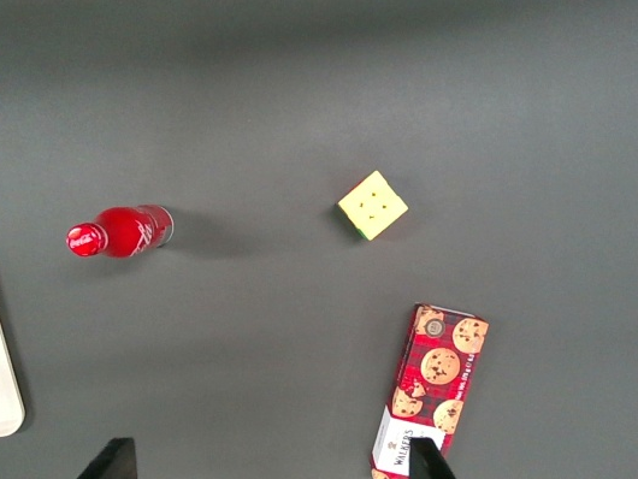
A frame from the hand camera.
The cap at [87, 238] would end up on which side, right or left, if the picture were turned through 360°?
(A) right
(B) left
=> B
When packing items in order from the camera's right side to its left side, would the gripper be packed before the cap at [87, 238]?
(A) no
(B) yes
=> B
